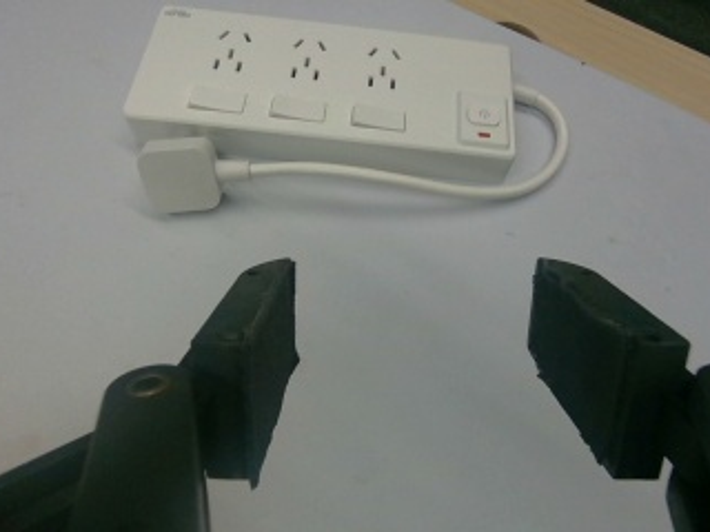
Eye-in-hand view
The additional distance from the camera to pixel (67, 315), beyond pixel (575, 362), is 0.152 m.
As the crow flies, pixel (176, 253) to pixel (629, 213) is 0.252 m.
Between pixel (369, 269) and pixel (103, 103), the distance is 0.190 m.
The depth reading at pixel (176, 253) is 0.251 m.
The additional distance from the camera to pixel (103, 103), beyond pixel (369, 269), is 0.039 m.
